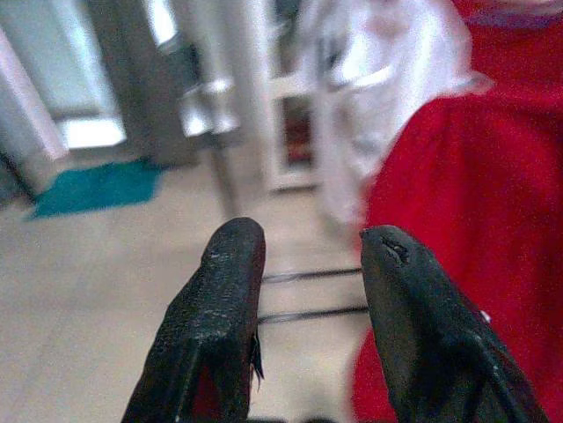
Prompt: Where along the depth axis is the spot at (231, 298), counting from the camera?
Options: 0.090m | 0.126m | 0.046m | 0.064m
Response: 0.064m

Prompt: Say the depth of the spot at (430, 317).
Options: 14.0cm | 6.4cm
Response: 6.4cm

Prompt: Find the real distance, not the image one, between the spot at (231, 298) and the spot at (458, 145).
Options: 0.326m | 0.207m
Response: 0.326m

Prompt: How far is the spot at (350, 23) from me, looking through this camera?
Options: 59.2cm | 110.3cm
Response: 59.2cm

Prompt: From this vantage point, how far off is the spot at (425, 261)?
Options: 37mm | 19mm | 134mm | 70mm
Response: 70mm

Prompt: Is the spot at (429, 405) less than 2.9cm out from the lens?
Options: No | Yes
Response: No

